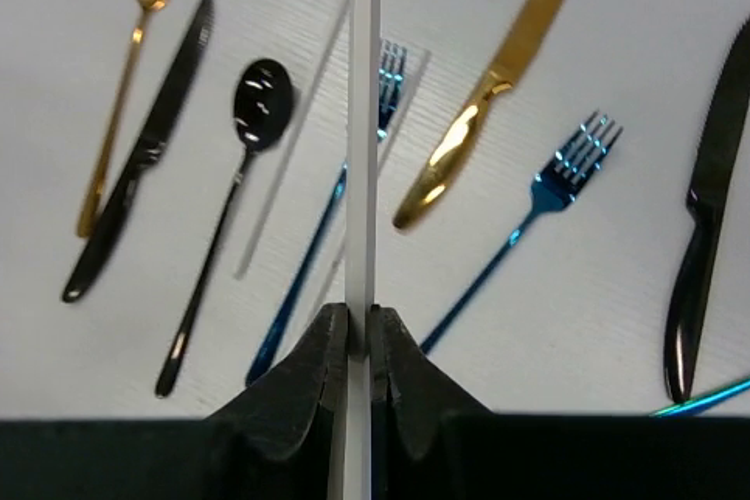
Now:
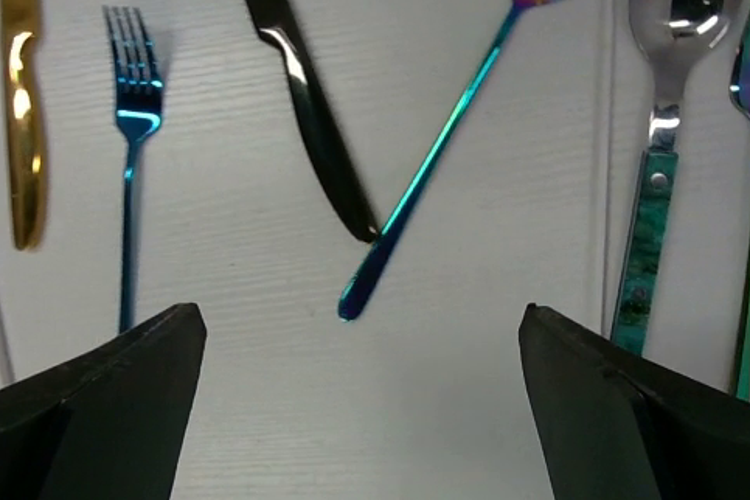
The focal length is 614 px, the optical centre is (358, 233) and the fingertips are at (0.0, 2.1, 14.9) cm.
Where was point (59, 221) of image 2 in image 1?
[435, 226]
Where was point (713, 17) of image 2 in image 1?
out of view
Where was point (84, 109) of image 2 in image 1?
[510, 159]
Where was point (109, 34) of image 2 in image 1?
[580, 125]
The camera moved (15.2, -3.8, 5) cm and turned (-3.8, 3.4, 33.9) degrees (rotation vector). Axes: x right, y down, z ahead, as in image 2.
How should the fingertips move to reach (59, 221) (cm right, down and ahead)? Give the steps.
Same point in image 1: (435, 226)
Lens distortion: small
Without the rotation = (435, 226) rotated by (3.8, -3.4, -33.9) degrees = (372, 156)
Parallax in x = 372 - 59 = 313 px
Pixels from centre = 372 - 358 = 14 px
Depth = (focal length * move right - pixels from centre * move ahead) / parallax = (614 * 15.2 - 14 * 5) / 313 = (9332.8 - 70) / 313 = 9262.8 / 313 = 29.6 cm
Right of the camera = (x - centre x) * depth / focal length = (59 - 358) * 29.6 / 614 = -14.4 cm
Down from the camera = (y - centre y) * depth / focal length = (221 - 233) * 29.6 / 614 = -0.6 cm
Offset = (right, down, depth) - fingertips = (-14.4, -0.6, 29.6) - (0.0, 2.1, 14.9) = (-14.4, -2.7, 14.7) cm
Between the fingers? no
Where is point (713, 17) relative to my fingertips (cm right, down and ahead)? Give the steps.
Same point in image 1: out of view, so can't triangulate
Estimated depth ~ 22.9 cm
Right of the camera ~ 13.4 cm
Down from the camera ~ -8.2 cm
Offset = (right, down, depth) - fingertips = (13.4, -8.2, 22.9) - (0.0, 2.1, 14.9) = (13.4, -10.3, 8.0) cm
Between the fingers? no
